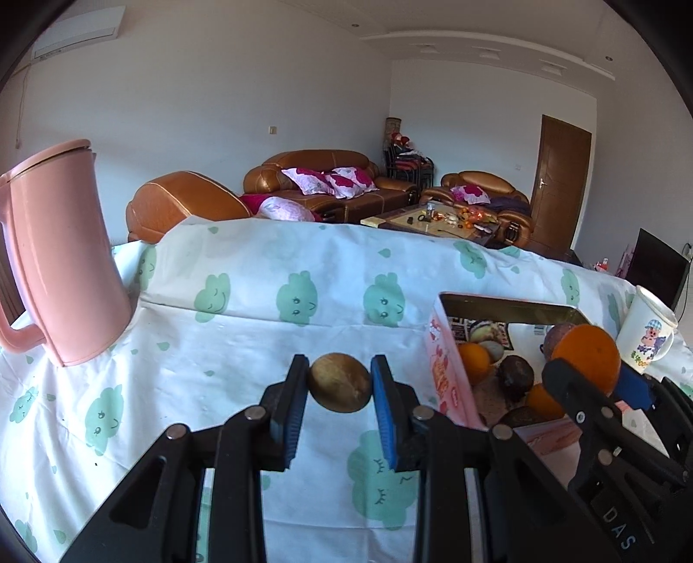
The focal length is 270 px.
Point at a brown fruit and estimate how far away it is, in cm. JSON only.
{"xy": [340, 387], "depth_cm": 10.2}
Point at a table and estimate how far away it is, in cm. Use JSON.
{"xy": [260, 329], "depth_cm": 24.6}
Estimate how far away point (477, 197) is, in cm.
289.4
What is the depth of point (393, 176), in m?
3.716
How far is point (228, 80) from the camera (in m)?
1.659
